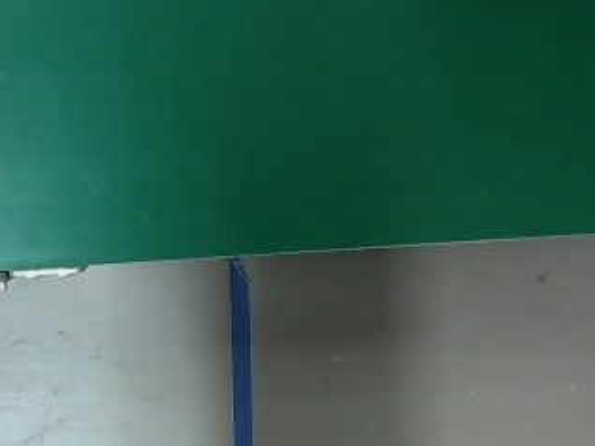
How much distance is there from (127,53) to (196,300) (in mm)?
142

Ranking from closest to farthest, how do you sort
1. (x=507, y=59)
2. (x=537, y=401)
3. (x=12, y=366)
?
(x=507, y=59) → (x=12, y=366) → (x=537, y=401)

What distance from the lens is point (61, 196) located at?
380 mm

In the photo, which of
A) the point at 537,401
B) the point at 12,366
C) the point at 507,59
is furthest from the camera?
the point at 537,401

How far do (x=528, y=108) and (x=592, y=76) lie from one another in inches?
1.20

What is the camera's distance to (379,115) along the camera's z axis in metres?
0.397

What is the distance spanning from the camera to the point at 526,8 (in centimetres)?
40.3

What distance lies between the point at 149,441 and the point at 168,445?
0.035 feet

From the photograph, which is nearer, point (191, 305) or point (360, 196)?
point (360, 196)

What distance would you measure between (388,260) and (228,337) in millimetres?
95

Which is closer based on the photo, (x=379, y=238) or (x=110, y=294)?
(x=379, y=238)

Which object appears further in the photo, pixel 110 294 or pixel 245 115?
pixel 110 294

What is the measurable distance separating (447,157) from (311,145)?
60mm

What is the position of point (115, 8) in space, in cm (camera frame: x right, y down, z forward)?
(-7.8, -9.2, 37.8)

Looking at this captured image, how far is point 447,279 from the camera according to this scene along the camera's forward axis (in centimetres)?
47.9

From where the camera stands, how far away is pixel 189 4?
38.3 centimetres

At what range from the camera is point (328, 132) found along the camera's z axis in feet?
1.293

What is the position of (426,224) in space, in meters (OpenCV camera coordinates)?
(0.057, 0.001, 0.401)

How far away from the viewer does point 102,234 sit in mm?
383

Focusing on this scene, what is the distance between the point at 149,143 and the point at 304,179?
0.230 feet

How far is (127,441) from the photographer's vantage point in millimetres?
462

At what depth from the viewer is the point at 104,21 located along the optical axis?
0.378 metres

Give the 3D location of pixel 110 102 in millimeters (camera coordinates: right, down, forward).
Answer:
(-82, -53, 380)
